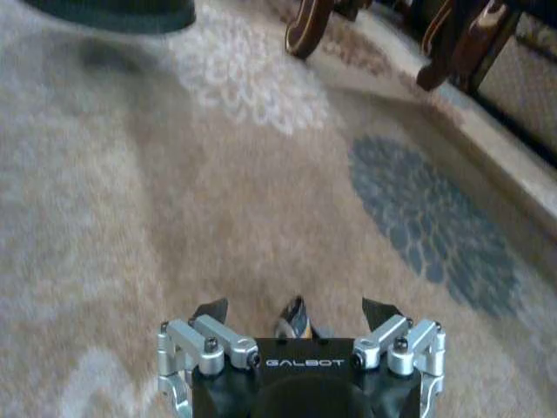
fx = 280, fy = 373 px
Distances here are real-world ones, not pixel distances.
[request] Let me check the distance from the spot at (30, 23) to the spot at (121, 329). Round it. Answer in a sentence.
[reply] The Euclidean distance from the spot at (30, 23) to the spot at (121, 329) measures 17 inches.
[request] What depth does the camera see the spot at (30, 23) at? Round it. Answer in a sentence.
[reply] Measured from the camera, the spot at (30, 23) is 17 inches away.
[request] How far is the spot at (436, 171) from me, looking through this camera? Round it. Answer in a sentence.
[reply] The z-distance from the camera to the spot at (436, 171) is 27 inches.
[request] What's the straight distance from the spot at (436, 171) over to the spot at (90, 140)? Round it. Answer in a sentence.
[reply] Measured point to point, the spot at (436, 171) and the spot at (90, 140) are 27 inches apart.
[request] Need depth of the spot at (90, 140) from the camera. Round it. Answer in a sentence.
[reply] The spot at (90, 140) is at a depth of 13 inches.
[request] What's the distance from my viewpoint to the spot at (482, 313)? Round it. Answer in a sentence.
[reply] The distance between the camera and the spot at (482, 313) comes out to 16 inches.
